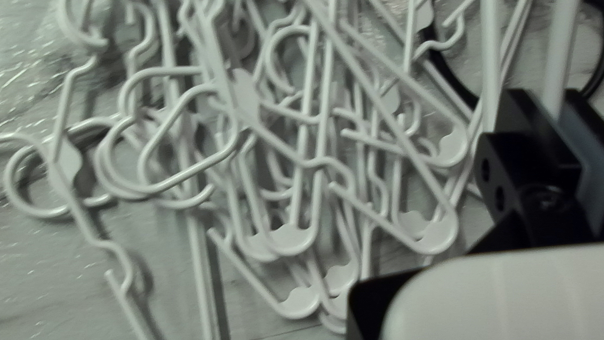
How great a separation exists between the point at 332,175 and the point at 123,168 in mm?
135

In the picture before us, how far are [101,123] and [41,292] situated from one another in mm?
109

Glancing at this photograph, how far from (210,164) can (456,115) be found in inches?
6.96

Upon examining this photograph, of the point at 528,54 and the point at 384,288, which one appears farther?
the point at 528,54

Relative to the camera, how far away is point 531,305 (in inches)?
2.77

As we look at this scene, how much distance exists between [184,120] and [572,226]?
0.922 ft

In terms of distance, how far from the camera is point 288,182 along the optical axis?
14.23 inches

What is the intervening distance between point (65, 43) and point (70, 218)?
11.1 centimetres

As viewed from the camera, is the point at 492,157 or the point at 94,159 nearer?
the point at 492,157

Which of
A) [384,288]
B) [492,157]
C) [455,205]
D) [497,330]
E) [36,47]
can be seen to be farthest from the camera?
[455,205]

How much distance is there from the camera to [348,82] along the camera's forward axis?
1.255 feet

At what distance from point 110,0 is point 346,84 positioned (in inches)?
6.45

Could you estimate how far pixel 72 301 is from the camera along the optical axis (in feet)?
1.15

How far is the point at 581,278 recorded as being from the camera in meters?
0.07

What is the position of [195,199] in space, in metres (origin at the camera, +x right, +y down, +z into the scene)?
(-0.067, 0.018, 0.354)

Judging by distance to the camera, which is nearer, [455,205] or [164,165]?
[164,165]

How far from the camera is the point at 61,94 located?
34.8cm

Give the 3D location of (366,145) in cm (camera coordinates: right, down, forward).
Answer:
(4.5, -1.7, 37.9)

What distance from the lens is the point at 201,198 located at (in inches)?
14.01

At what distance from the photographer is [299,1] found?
37.2 centimetres

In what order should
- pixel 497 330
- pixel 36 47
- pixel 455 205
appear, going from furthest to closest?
pixel 455 205 → pixel 36 47 → pixel 497 330

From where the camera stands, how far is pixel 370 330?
9.4 centimetres

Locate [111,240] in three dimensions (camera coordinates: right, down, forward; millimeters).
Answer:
(-120, 44, 354)
